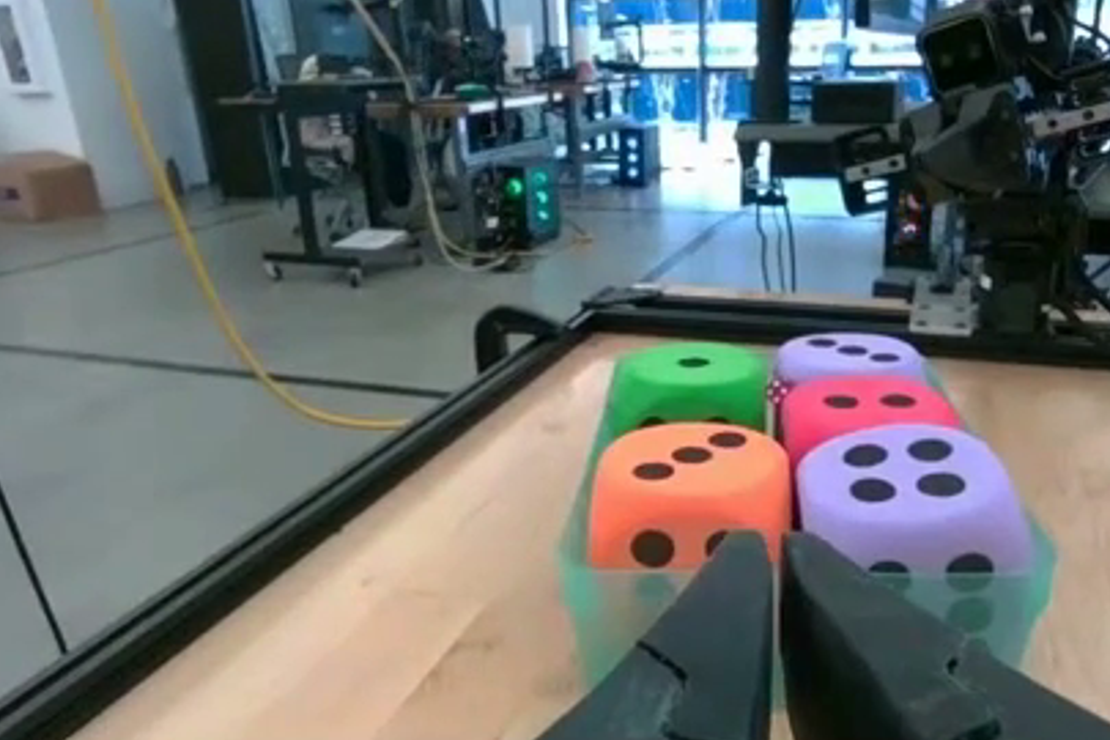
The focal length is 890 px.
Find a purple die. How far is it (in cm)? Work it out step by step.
Position in the image: (908, 497)
Endpoints: (798, 500), (1018, 500)
Apparent span = 1018 - 798 = 220 px
True span ~ 8.0 cm
Distance from the camera = focal length * true span / apparent span = 890 * 8.0 / 220 = 32.4 cm
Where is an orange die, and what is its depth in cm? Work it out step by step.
Position in the image: (689, 478)
Endpoints: (593, 496), (790, 496)
Apparent span = 790 - 593 = 197 px
True span ~ 7.8 cm
Distance from the camera = focal length * true span / apparent span = 890 * 7.8 / 197 = 35.2 cm
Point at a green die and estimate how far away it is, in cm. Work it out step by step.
Position in the image: (683, 382)
Endpoints: (610, 392), (766, 383)
Apparent span = sqrt((766 - 610)**2 + (392 - 383)**2) = 156 px
True span ~ 8.2 cm
Distance from the camera = focal length * true span / apparent span = 890 * 8.2 / 156 = 46.8 cm
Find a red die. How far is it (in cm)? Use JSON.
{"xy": [834, 407], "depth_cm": 42.5}
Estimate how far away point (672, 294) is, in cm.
87.4
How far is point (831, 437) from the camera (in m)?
0.399
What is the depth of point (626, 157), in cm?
556.5
